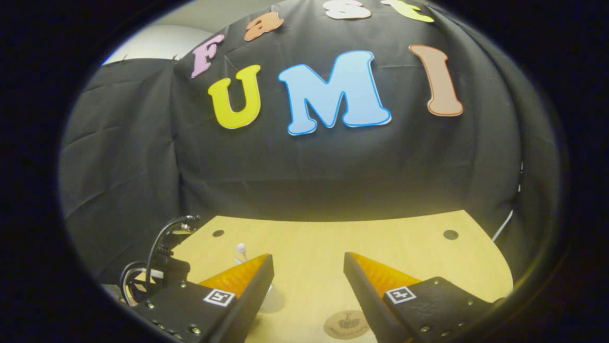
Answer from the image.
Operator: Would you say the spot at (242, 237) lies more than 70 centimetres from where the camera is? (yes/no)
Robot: No.
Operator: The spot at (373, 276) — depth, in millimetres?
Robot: Around 88 millimetres.
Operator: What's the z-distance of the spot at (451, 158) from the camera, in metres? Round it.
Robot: Around 0.39 metres.
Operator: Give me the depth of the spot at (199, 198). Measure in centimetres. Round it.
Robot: Around 86 centimetres.
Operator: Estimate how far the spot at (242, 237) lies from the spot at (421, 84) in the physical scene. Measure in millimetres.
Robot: Around 856 millimetres.
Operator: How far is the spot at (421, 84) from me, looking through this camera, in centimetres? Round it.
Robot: Around 36 centimetres.
